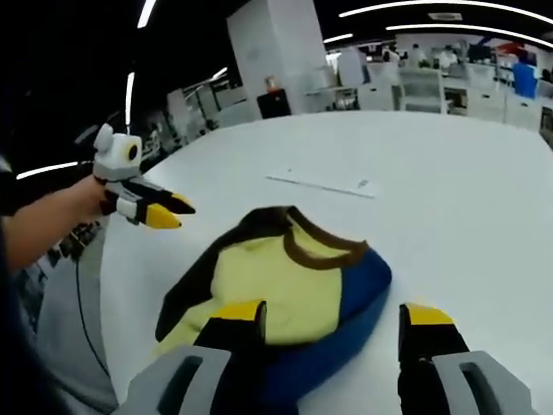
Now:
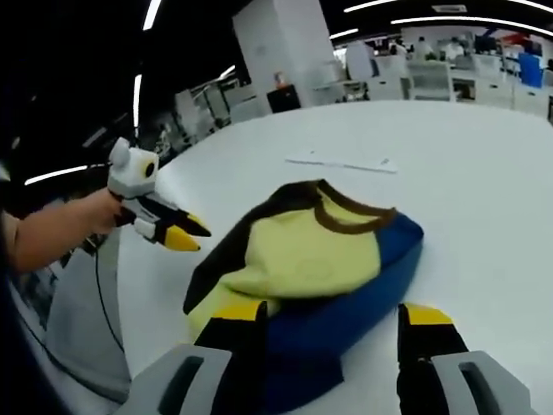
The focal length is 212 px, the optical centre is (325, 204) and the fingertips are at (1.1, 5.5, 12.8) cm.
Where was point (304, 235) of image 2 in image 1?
[271, 267]
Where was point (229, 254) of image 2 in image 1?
[195, 285]
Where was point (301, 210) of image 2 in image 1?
[270, 237]
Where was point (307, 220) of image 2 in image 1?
[276, 249]
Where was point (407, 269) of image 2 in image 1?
[372, 315]
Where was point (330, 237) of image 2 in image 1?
[297, 272]
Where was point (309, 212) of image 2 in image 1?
[278, 240]
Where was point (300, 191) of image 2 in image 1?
[269, 217]
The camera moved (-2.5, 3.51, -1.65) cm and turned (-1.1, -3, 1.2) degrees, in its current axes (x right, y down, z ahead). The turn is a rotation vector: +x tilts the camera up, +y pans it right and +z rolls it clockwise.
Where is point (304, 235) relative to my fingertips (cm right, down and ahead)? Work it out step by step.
Match in image 1: (271, 267)
Lens distortion: too large to triangulate
Depth ≈ 25.7 cm
Right of the camera = (x - centre x) * depth / focal length = (304 - 325) * 25.7 / 212 = -2.5 cm
Down from the camera = (y - centre y) * depth / focal length = (235 - 204) * 25.7 / 212 = 3.8 cm
From the fingertips = (right, down, depth) - fingertips = (-2.5, 3.8, 25.7) - (1.1, 5.5, 12.8) = (-3.6, -1.7, 12.9) cm
Between the fingers? no
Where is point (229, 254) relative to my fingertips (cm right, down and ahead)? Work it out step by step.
Match in image 1: (195, 285)
Lens distortion: too large to triangulate
Depth ≈ 24.3 cm
Right of the camera ≈ -12.1 cm
Down from the camera ≈ 6.3 cm
From the fingertips = (right, down, depth) - fingertips = (-12.1, 6.3, 24.3) - (1.1, 5.5, 12.8) = (-13.2, 0.8, 11.5) cm
Between the fingers? no
